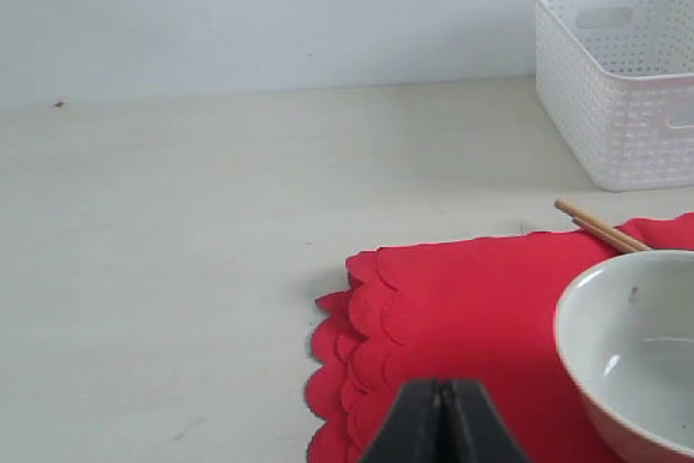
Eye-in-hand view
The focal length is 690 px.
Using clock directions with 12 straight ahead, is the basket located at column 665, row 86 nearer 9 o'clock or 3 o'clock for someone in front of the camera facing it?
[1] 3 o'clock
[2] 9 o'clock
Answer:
[2] 9 o'clock
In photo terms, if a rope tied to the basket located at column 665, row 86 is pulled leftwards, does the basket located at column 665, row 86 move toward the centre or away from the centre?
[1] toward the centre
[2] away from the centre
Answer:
[1] toward the centre
